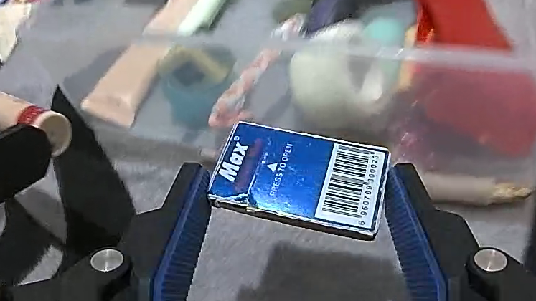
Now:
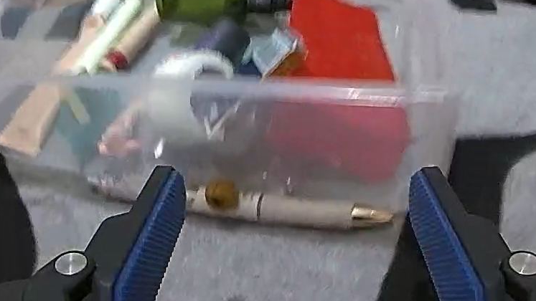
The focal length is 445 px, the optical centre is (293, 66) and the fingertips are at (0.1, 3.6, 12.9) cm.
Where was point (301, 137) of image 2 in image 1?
[445, 111]
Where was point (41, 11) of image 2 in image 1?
out of view
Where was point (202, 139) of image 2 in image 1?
[356, 110]
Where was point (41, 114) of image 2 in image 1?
[134, 83]
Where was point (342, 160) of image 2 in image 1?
[484, 135]
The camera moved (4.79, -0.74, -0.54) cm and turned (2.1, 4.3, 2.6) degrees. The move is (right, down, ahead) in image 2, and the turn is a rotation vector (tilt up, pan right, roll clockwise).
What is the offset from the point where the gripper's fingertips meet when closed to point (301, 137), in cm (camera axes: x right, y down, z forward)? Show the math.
In image 1: (445, 111)
Lens distortion: too large to triangulate
Depth by eye ≈ 14.9 cm
Right of the camera = (x - centre x) · depth / focal length = (301 - 293) · 14.9 / 445 = 0.3 cm
Down from the camera = (y - centre y) · depth / focal length = (137 - 66) · 14.9 / 445 = 2.4 cm
Offset = (right, down, depth) - fingertips = (0.3, 2.4, 14.9) - (0.1, 3.6, 12.9) = (0.2, -1.2, 2.0) cm
If I closed now, would that point be between the fingertips? no
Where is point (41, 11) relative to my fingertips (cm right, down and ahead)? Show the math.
In image 1: out of view, so can't triangulate
Depth by eye ≈ 27.2 cm
Right of the camera ≈ -17.5 cm
Down from the camera ≈ -3.8 cm
Offset = (right, down, depth) - fingertips = (-17.5, -3.8, 27.2) - (0.1, 3.6, 12.9) = (-17.6, -7.4, 14.3) cm
If I closed now, would that point be between the fingertips? no
